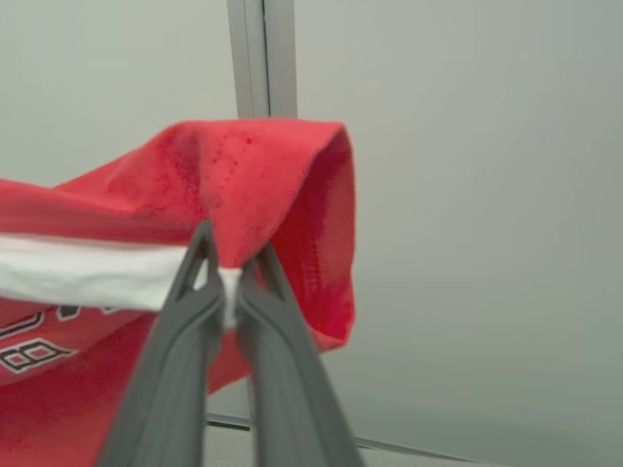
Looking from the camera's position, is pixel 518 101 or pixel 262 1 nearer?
pixel 262 1

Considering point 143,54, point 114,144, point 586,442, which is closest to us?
point 143,54

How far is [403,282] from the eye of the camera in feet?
1.976

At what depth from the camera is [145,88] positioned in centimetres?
47.8

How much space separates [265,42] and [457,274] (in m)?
0.363

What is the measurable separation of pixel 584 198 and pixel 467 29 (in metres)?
0.227

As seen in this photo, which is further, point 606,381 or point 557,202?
point 606,381

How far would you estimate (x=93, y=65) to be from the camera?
0.470 meters

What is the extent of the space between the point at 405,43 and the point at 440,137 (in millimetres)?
112

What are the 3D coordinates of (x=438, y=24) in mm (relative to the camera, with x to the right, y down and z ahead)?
(123, -205, 449)

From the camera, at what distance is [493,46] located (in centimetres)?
46.2

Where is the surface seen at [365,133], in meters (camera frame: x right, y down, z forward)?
(0.058, -0.113, 0.508)

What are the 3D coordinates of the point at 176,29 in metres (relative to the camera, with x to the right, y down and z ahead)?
(-0.140, -0.215, 0.439)

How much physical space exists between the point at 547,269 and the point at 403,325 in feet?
0.603

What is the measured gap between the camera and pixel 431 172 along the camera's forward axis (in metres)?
0.529

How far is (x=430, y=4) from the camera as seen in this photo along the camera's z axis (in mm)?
433

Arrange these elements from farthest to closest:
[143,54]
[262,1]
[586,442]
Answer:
[586,442] → [143,54] → [262,1]

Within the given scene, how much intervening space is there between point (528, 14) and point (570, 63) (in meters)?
0.064

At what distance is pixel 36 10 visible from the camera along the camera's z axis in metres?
0.448

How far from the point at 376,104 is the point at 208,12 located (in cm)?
20.1

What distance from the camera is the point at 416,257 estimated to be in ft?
1.913

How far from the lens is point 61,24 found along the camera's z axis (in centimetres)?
45.3
